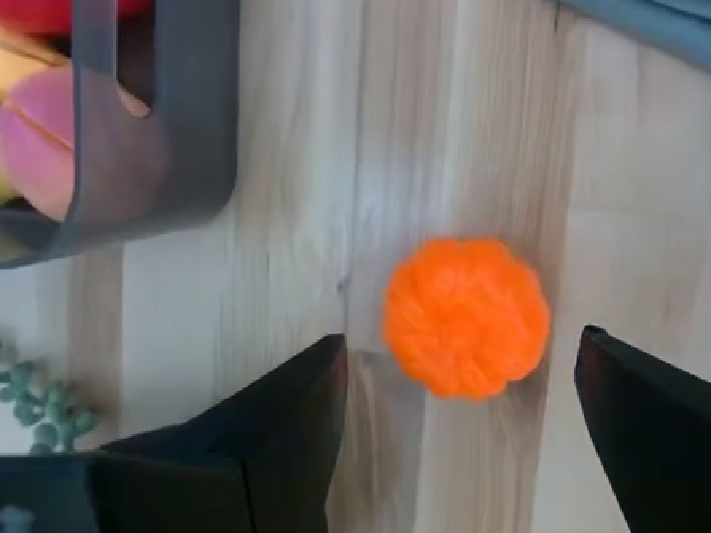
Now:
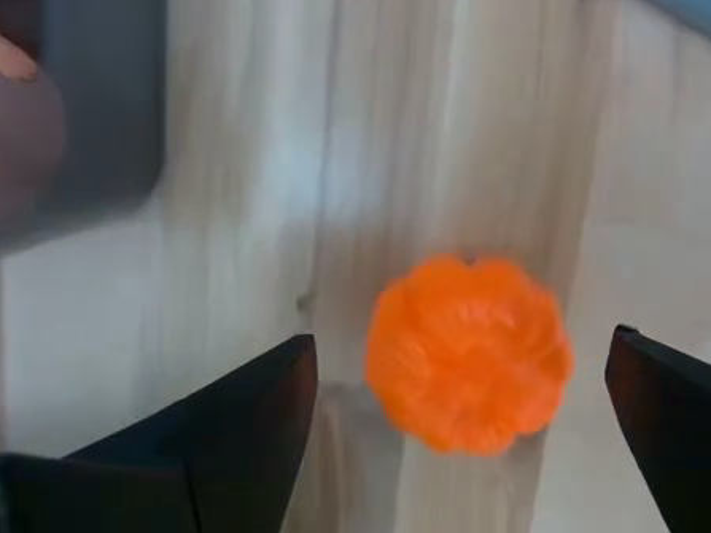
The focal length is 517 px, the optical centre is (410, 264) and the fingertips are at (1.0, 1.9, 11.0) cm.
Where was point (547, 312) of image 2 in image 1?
[524, 278]
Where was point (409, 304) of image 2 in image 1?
[413, 275]
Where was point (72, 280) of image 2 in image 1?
[170, 273]
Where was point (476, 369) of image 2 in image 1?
[464, 323]
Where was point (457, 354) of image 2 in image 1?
[448, 311]
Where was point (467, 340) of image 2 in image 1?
[456, 300]
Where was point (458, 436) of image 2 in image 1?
[454, 382]
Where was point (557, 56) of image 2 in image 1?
[538, 77]
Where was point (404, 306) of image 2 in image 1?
[410, 276]
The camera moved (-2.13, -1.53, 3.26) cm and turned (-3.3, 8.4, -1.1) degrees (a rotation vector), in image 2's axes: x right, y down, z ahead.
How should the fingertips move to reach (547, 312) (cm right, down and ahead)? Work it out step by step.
In image 1: (524, 278)
Lens distortion: small
With the camera's turn undone = (524, 278) rotated by (3.3, -8.4, 1.1) degrees = (446, 250)
Parallax in x = 446 - 547 = -101 px
Pixels from centre = 446 - 410 = 36 px
Depth = (focal length * move right - pixels from centre * move ahead) / parallax = (517 * (-2.13) - 36 * 3.26) / (-101) = (-1101.21 - 117.36) / (-101) = -1218.57 / (-101) = 12.1 cm
Right of the camera = (x - centre x) * depth / focal length = (547 - 410) * 12.1 / 517 = 3.2 cm
Down from the camera = (y - centre y) * depth / focal length = (312 - 264) * 12.1 / 517 = 1.1 cm
Offset = (right, down, depth) - fingertips = (3.2, 1.1, 12.1) - (1.0, 1.9, 11.0) = (2.2, -0.8, 1.1) cm
Between the fingers? maybe
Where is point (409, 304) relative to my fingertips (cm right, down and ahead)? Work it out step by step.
In image 1: (413, 275)
Lens distortion: small
With the camera's turn undone = (413, 275) rotated by (3.3, -8.4, 1.1) degrees = (337, 244)
Parallax in x = 337 - 409 = -72 px
Pixels from centre = 337 - 410 = -73 px
Depth = (focal length * move right - pixels from centre * move ahead) / parallax = (517 * (-2.13) - (-73) * 3.26) / (-72) = (-1101.21 - (-237.98)) / (-72) = -863.23 / (-72) = 12.0 cm
Right of the camera = (x - centre x) * depth / focal length = (409 - 410) * 12.0 / 517 = 0.0 cm
Down from the camera = (y - centre y) * depth / focal length = (304 - 264) * 12.0 / 517 = 0.9 cm
Offset = (right, down, depth) - fingertips = (0.0, 0.9, 12.0) - (1.0, 1.9, 11.0) = (-1.0, -1.0, 1.0) cm
Between the fingers? maybe
